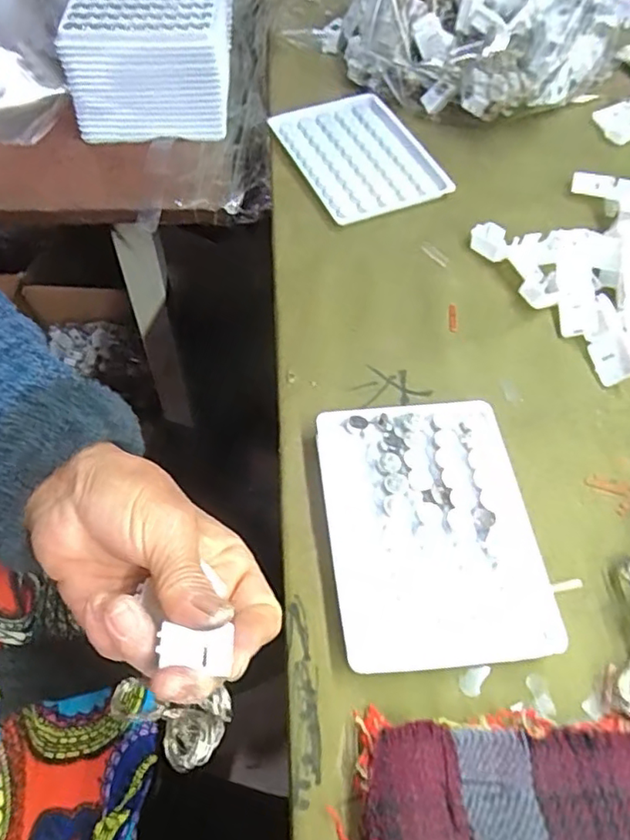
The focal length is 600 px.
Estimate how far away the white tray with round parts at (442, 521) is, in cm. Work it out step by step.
Edge pixels: (419, 404), (455, 669)
Actual size ≈ 13.0 cm
Apparent size = sqrt((455 - 419)^2 + (669 - 404)^2) = 267 px
Depth = focal length * actual size / apparent size = 600 * 13.0 / 267 = 29.2 cm
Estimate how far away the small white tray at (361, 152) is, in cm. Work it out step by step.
Edge pixels: (268, 119), (454, 191)
Actual size ≈ 15.0 cm
Apparent size = sqrt((454 - 268)^2 + (191 - 119)^2) = 199 px
Depth = focal length * actual size / apparent size = 600 * 15.0 / 199 = 45.2 cm
